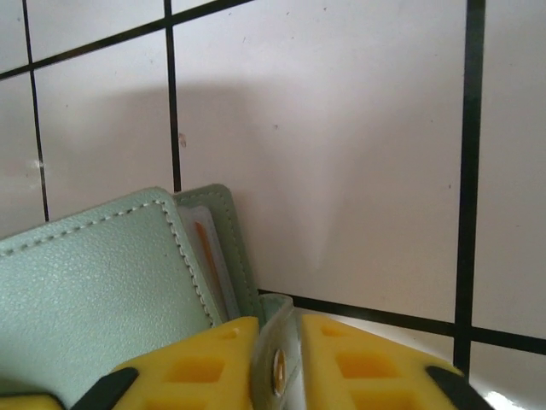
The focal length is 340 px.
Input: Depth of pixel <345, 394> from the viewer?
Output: Roughly 0.055 metres.
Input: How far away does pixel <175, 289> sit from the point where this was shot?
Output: Roughly 0.084 metres.
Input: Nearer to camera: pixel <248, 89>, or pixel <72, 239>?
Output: Pixel <72, 239>.
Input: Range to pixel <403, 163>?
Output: Roughly 0.091 metres.
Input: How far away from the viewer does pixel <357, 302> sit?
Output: Roughly 0.102 metres.
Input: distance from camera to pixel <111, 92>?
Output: Roughly 0.146 metres.
